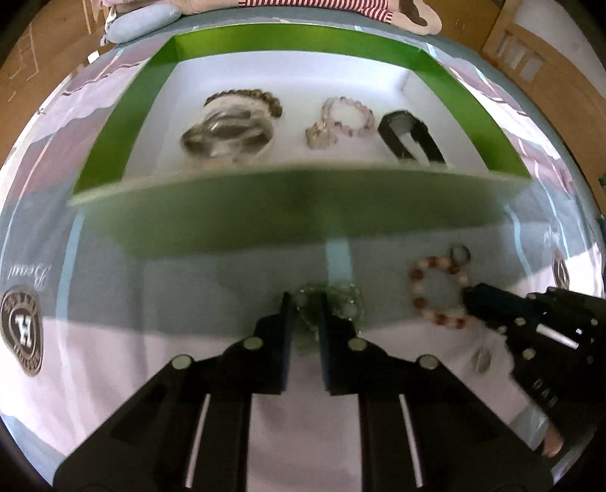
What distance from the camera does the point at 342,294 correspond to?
0.128 meters

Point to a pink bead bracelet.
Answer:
(363, 115)

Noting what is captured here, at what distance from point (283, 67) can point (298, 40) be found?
0.120 feet

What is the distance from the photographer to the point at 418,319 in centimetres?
12.9

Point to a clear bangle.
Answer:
(227, 136)

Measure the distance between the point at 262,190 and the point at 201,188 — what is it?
22 mm

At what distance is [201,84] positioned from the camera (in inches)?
7.52

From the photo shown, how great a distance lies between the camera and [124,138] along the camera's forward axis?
99 millimetres

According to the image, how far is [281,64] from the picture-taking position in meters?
0.194

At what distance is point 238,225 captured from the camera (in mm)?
103

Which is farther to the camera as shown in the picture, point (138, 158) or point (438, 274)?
point (438, 274)

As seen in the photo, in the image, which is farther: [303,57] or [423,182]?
[303,57]

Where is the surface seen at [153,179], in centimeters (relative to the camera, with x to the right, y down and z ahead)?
(-5.1, -2.1, 6.6)

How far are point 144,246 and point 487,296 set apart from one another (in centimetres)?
21.6

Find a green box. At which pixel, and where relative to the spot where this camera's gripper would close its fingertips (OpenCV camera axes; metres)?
(303, 204), offset (0.000, -0.050, -0.034)

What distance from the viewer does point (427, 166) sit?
8.3 centimetres

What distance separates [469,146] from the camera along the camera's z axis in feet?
0.535

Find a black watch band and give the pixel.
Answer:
(409, 136)

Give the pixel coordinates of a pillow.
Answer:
(139,19)

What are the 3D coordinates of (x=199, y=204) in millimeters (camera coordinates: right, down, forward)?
(-40, -14, 83)

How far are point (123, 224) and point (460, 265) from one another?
0.213 m

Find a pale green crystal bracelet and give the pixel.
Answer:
(347,298)

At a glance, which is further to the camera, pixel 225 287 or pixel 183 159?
pixel 183 159
